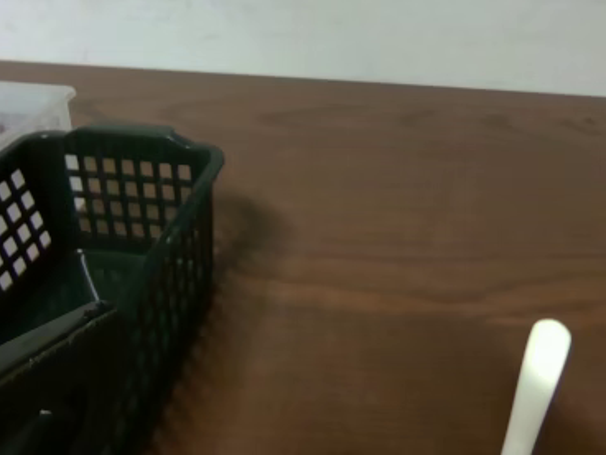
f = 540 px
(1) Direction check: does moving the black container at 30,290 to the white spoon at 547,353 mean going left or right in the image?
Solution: Right
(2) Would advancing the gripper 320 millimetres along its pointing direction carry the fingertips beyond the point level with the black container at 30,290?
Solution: Yep
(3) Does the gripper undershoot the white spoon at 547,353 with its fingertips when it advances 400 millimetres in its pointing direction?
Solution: Nope
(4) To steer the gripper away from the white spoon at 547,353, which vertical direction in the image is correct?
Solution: Up
